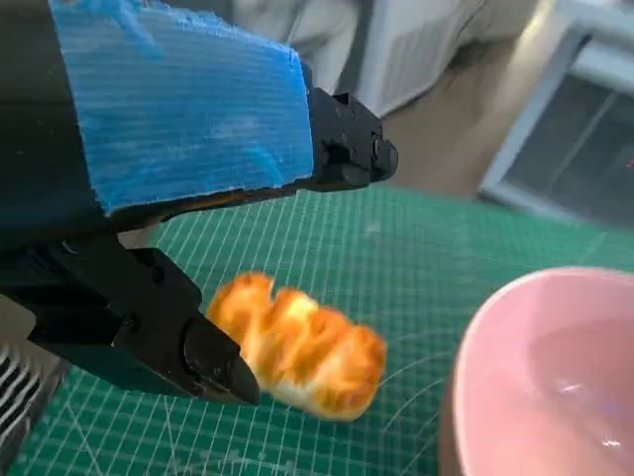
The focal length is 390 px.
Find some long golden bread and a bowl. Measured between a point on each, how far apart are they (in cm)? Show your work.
Long golden bread: pixel (320, 362), depth ≈ 21.3 cm
Bowl: pixel (540, 397), depth ≈ 24.1 cm
Difference across the image ≈ 14.2 cm
Depth difference = 24.1 − 21.3 = 2.8 cm
Total distance = √(difference across the image² + depth difference²) = √(14.2² + 2.8²) = 14.5 cm
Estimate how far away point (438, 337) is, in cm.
28.5
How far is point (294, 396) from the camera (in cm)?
21.3
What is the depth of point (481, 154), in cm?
165.8
